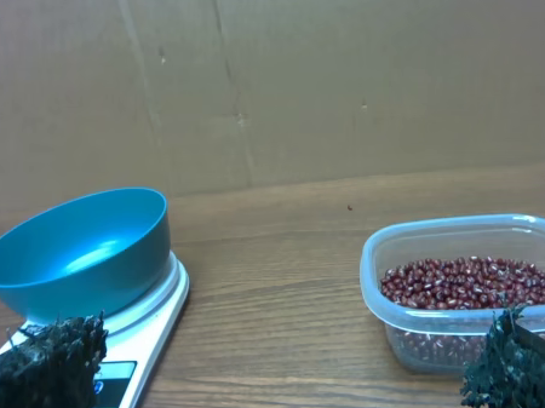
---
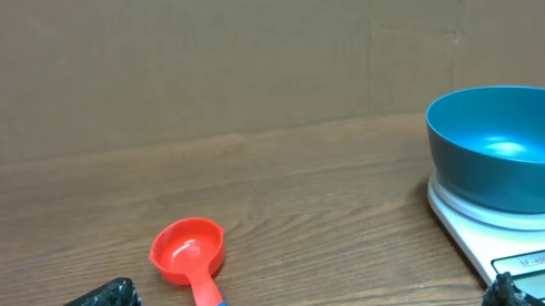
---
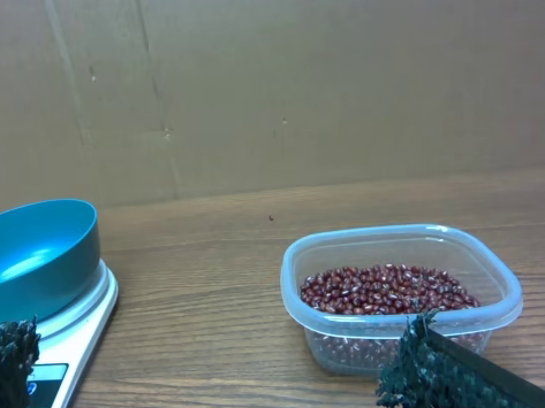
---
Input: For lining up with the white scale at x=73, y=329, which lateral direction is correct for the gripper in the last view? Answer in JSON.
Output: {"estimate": "left"}
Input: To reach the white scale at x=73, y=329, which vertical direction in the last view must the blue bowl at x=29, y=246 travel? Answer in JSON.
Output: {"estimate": "down"}
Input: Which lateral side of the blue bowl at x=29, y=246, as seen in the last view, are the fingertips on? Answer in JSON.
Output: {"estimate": "right"}
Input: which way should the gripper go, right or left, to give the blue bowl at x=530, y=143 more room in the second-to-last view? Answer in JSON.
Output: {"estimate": "left"}
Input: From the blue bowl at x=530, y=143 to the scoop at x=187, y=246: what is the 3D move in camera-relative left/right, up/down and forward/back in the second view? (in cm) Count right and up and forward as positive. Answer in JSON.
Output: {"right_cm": -35.6, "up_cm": -10.3, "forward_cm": -4.2}
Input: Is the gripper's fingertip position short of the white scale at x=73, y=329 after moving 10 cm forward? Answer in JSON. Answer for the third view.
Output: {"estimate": true}
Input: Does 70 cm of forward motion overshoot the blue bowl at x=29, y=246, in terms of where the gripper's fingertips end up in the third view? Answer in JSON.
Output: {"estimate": true}
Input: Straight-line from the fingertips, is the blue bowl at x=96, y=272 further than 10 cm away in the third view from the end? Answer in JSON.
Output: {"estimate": true}
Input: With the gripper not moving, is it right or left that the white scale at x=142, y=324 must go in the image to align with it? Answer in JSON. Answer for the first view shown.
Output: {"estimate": "right"}
